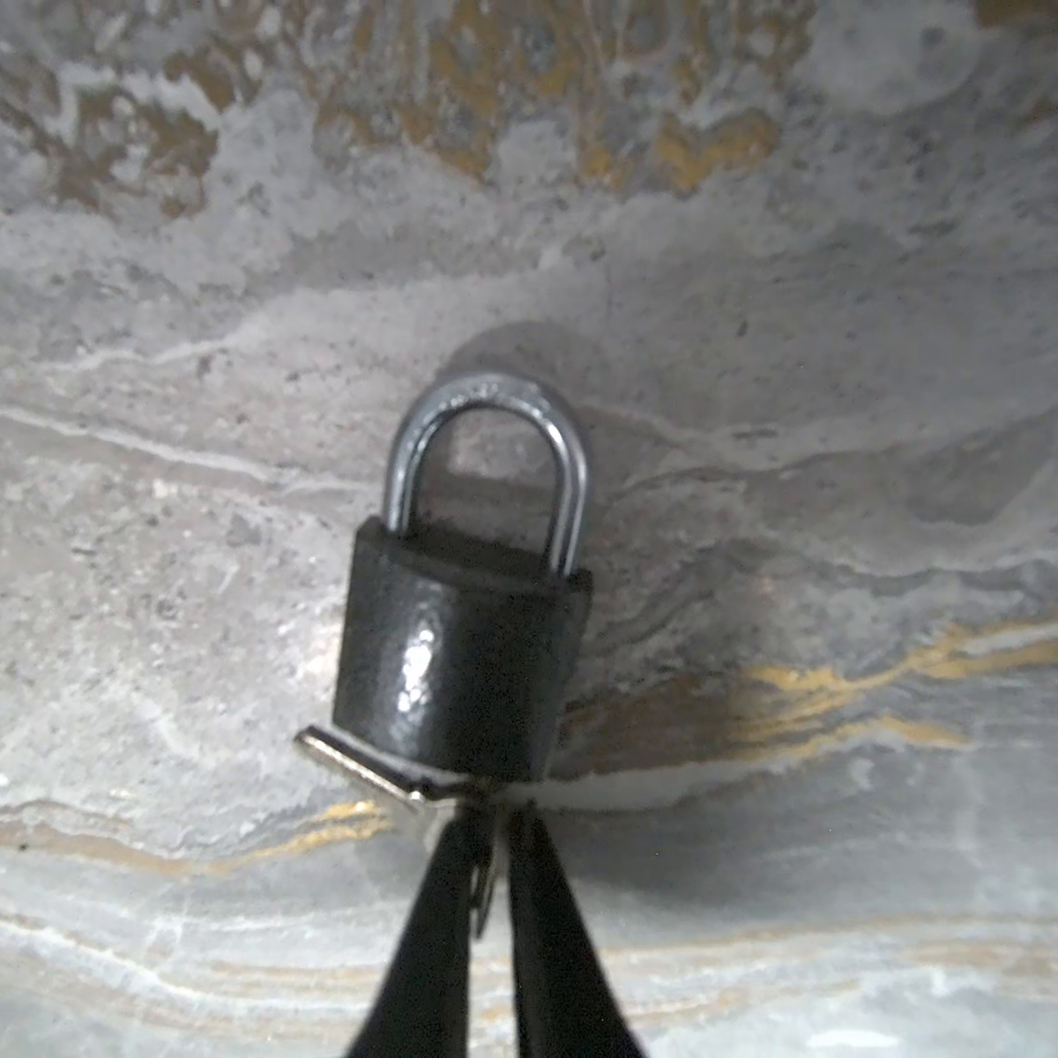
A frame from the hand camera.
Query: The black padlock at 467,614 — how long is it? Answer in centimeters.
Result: 5.0 centimeters.
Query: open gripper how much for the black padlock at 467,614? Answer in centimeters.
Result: 3.1 centimeters.
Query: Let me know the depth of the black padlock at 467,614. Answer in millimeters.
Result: 74 millimeters.
